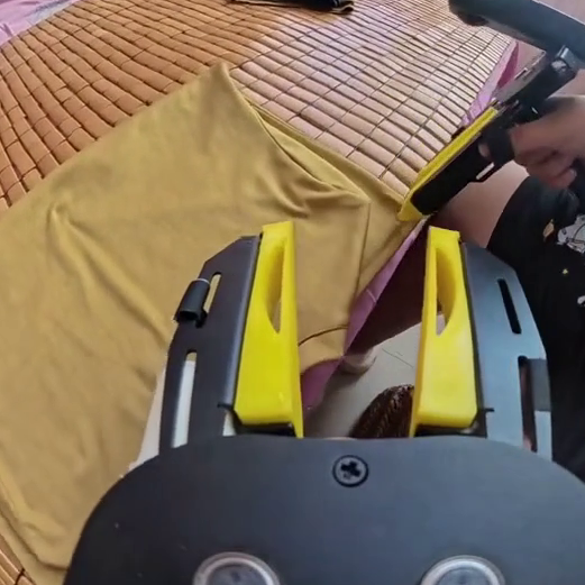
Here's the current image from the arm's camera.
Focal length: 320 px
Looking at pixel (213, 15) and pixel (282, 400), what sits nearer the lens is pixel (282, 400).
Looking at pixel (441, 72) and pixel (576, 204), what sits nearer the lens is pixel (576, 204).
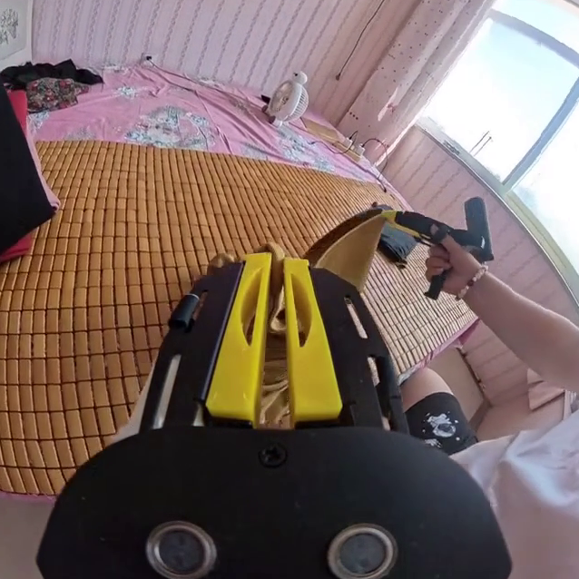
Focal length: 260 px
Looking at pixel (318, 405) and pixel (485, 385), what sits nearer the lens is pixel (318, 405).
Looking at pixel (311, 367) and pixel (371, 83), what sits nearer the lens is pixel (311, 367).
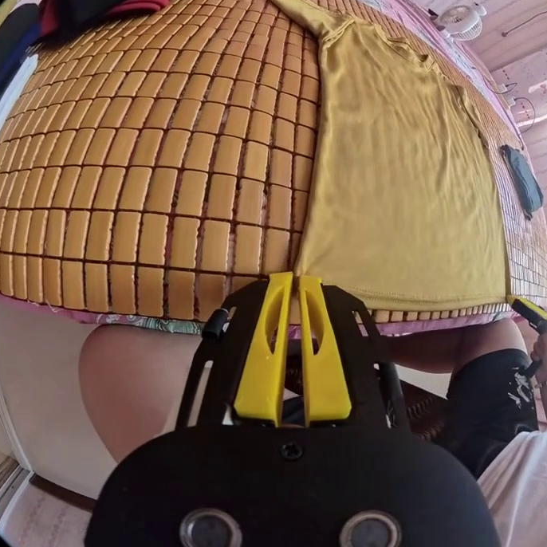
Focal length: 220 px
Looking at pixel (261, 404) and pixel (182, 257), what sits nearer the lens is pixel (261, 404).
